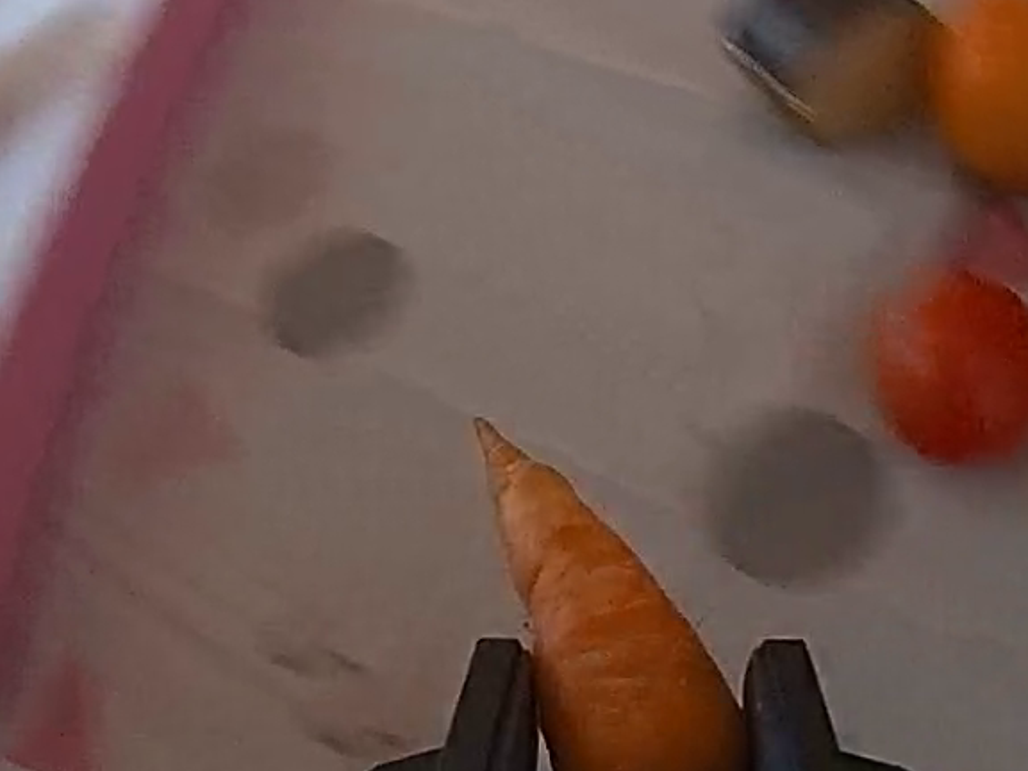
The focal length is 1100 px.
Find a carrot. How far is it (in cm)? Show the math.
Location: (616, 632)
Opposite edges: (532, 675), (699, 633)
Size in the image = sqrt((699 - 532)**2 + (675 - 633)**2) = 172 px
Actual size ~ 1.8 cm
Distance from the camera = focal length * actual size / size in the image = 1100 * 1.8 / 172 = 11.5 cm
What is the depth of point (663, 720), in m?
0.104
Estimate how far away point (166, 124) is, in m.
0.249
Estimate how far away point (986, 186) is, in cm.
20.5
